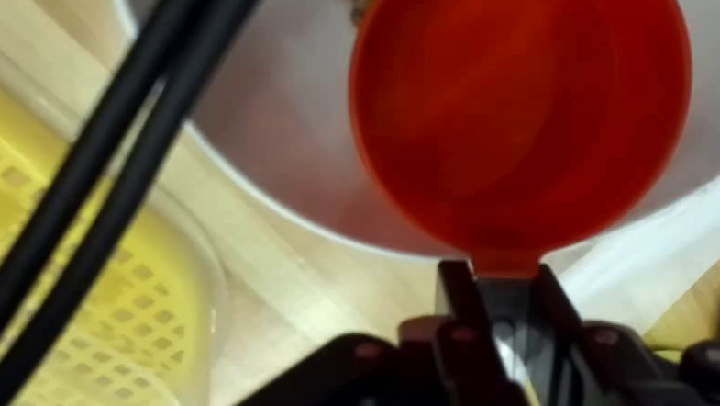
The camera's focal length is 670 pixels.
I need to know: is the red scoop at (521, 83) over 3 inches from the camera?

Yes

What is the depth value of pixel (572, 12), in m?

0.174

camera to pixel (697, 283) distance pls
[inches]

12.6

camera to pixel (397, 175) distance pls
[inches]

7.2

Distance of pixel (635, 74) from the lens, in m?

0.169

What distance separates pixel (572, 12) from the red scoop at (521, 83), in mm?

22

